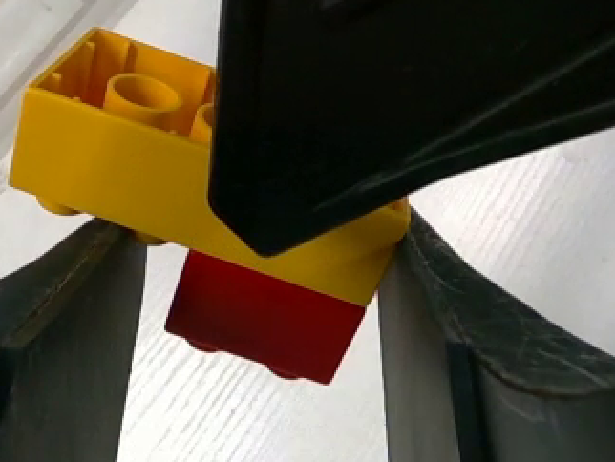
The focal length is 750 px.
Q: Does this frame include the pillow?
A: No.
Q: Where in the image do you see a yellow lego, and how far from the camera (in millimetres)? (Use 'NOT_FOUND' if it's out of view.)
A: <127, 134>, 114 mm
Q: At which pixel can you see a red lego, and how far away, in millimetres? (Use 'NOT_FOUND' if it's out of view.)
A: <266, 319>, 129 mm
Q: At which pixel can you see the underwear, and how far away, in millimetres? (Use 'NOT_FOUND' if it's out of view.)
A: NOT_FOUND
